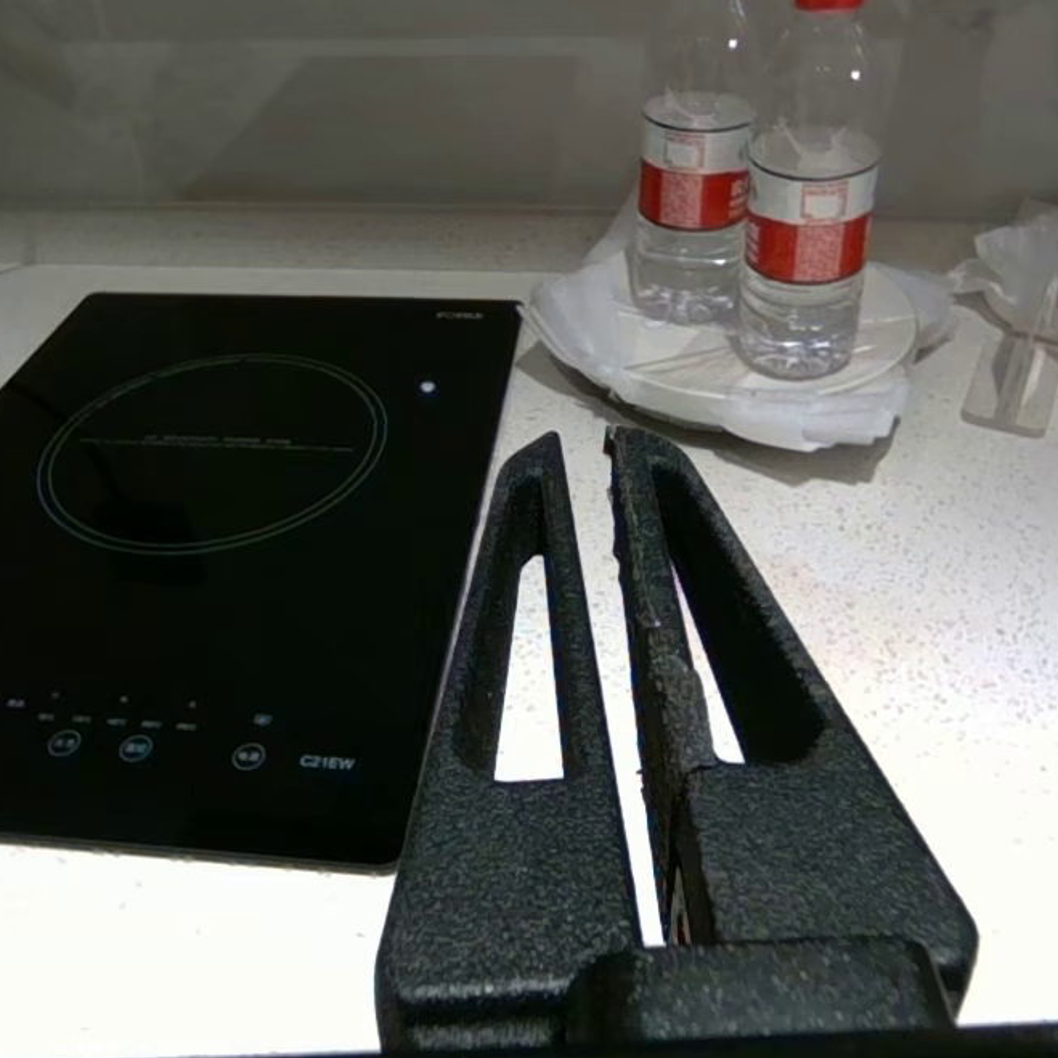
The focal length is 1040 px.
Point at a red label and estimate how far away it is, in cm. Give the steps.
Pixel: (798, 252)
Edges: (747, 248), (864, 250)
Apparent size = sqrt((864 - 747)**2 + (250 - 248)**2) = 117 px
Real size ~ 5.6 cm
Distance = focal length * real size / apparent size = 1040 * 5.6 / 117 = 49.8 cm
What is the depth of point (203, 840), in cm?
36.5
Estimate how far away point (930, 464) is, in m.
0.531
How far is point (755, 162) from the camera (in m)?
0.499
